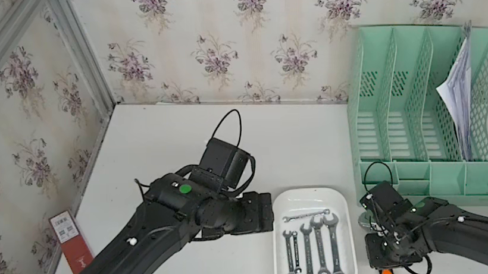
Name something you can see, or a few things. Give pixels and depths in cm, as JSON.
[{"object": "white papers in organizer", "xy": [456, 85], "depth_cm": 88.5}]
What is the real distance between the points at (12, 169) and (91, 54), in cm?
37.4
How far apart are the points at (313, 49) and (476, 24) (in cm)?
41.3
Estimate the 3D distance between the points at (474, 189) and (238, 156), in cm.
64.9
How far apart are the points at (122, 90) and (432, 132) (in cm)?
86.9
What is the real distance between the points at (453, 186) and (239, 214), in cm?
56.4
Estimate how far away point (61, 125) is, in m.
1.056
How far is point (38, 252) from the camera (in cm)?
94.4
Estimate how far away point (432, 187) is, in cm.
99.2
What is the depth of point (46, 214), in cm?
97.5
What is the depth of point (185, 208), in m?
0.533
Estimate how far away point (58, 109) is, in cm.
102.9
